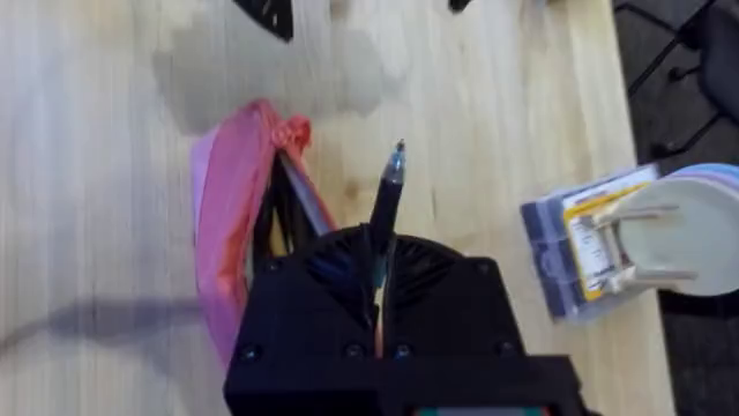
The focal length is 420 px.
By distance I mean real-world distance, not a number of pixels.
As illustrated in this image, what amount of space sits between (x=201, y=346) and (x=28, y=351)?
0.328 feet

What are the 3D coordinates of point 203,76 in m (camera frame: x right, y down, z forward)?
(-0.133, -0.097, 0.329)

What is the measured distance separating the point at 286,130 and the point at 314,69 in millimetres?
138

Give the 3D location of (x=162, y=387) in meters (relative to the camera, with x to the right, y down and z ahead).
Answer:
(-0.145, 0.128, 0.289)

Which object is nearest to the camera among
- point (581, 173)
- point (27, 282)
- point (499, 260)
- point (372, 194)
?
point (27, 282)

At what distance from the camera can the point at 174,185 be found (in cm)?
30.9

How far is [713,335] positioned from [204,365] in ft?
8.497

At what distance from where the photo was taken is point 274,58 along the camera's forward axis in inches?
14.00

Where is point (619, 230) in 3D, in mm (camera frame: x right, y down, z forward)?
(258, 30, 445)

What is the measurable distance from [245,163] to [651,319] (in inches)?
20.71

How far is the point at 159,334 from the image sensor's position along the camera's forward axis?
0.292 meters

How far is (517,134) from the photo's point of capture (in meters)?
0.465

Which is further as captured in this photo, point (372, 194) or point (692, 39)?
point (692, 39)

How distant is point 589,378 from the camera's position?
0.463m

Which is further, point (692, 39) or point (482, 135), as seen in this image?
point (692, 39)

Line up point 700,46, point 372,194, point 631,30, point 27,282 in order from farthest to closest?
1. point 631,30
2. point 700,46
3. point 372,194
4. point 27,282

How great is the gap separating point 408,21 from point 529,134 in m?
0.182

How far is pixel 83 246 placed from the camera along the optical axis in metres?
0.280

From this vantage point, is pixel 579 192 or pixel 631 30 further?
pixel 631 30

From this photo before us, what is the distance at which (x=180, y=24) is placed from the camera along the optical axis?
1.073 feet

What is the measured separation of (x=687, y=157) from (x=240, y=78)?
2341 millimetres

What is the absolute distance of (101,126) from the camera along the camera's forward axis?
294mm

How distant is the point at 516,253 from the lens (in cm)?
44.1
